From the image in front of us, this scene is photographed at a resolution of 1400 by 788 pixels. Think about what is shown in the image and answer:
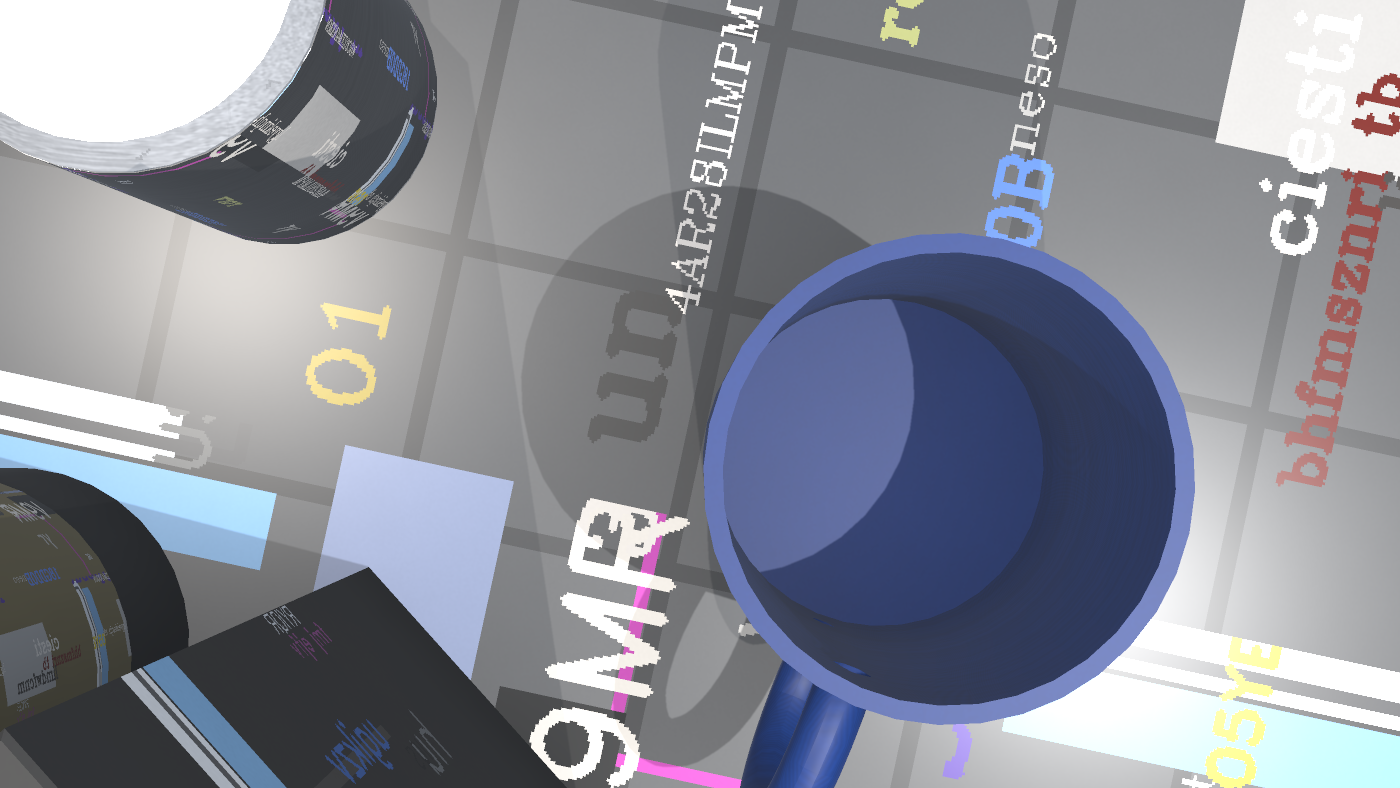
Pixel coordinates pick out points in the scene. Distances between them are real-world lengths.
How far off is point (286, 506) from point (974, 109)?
173 millimetres

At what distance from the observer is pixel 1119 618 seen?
28.4 cm

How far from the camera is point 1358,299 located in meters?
0.394

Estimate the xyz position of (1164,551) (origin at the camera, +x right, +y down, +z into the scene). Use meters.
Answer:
(0.072, 0.024, 0.281)

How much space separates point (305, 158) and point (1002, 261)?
12.2cm

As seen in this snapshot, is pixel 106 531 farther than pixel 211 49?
Yes

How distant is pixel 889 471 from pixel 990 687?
10.2 centimetres

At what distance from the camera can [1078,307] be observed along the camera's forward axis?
291 mm

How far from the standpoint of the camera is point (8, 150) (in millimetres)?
395

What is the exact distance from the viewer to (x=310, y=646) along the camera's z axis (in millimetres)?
307

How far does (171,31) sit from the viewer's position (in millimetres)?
273

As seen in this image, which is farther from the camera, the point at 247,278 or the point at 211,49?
the point at 247,278

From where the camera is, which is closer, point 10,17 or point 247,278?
point 10,17

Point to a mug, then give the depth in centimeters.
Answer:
(941, 492), 39.0 centimeters

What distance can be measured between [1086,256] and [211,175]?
7.57 inches

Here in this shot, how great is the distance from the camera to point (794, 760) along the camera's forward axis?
29.6 centimetres

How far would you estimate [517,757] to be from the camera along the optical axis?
374 millimetres

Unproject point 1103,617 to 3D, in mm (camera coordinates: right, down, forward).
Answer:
(65, 36, 293)
